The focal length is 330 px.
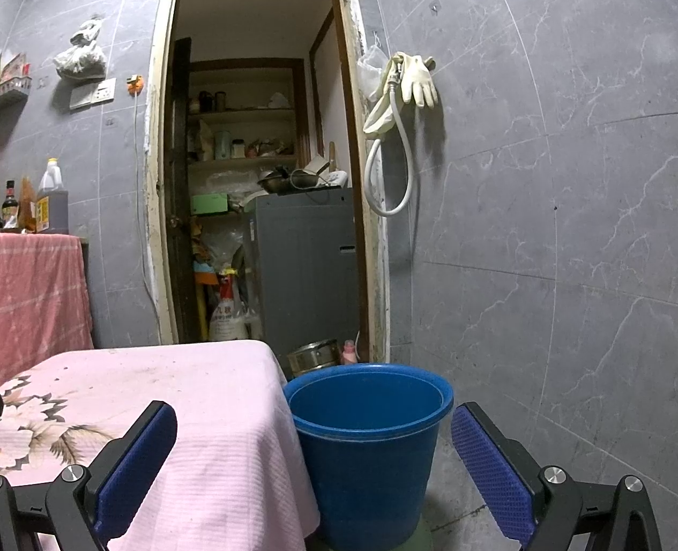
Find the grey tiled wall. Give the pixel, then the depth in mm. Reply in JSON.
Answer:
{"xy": [554, 218], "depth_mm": 548}

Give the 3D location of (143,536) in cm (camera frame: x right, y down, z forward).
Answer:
(-13.5, 18.2, 14.5)

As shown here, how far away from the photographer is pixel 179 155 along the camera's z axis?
1618 millimetres

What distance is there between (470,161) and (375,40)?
2.228ft

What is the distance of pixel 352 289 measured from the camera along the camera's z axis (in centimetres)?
150.2

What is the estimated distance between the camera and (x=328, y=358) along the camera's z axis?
1233 millimetres

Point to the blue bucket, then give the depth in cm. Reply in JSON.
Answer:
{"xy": [366, 459], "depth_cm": 36.1}

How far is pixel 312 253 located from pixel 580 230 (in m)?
1.094

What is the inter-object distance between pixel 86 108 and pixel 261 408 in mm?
1110

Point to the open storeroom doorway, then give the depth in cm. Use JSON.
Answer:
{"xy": [259, 164], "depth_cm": 218.0}

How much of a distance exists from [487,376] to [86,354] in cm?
91.9

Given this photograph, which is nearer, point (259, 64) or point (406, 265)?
point (406, 265)

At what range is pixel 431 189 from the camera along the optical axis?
3.189 feet

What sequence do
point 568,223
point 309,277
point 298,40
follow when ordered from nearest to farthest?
1. point 568,223
2. point 309,277
3. point 298,40

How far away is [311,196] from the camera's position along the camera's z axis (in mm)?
1408

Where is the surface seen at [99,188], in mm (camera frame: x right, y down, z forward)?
(-725, -291, 795)

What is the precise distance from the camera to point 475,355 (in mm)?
822

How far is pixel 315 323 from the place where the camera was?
1.448 meters

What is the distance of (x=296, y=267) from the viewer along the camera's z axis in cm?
140.2

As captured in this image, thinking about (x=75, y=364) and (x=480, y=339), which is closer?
(x=75, y=364)
